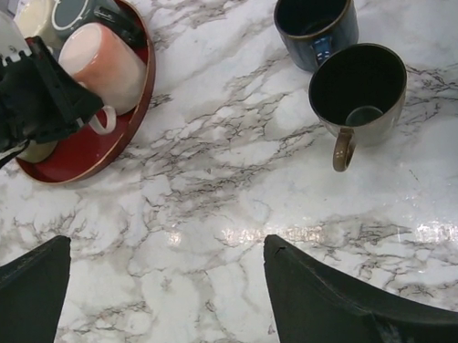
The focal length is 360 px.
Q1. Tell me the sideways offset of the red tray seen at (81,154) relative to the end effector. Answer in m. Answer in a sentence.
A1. The sideways correction needed to align the end effector with the red tray seen at (81,154) is 0.139 m to the left.

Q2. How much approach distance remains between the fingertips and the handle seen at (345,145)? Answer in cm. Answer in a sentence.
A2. The fingertips would draw even with the handle seen at (345,145) after a forward move of 12.3 cm.

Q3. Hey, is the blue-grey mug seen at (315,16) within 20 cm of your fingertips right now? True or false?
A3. false

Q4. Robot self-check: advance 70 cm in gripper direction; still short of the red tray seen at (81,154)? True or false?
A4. false

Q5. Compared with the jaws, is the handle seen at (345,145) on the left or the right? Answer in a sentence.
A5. To reach the handle seen at (345,145), the hand has to go right.

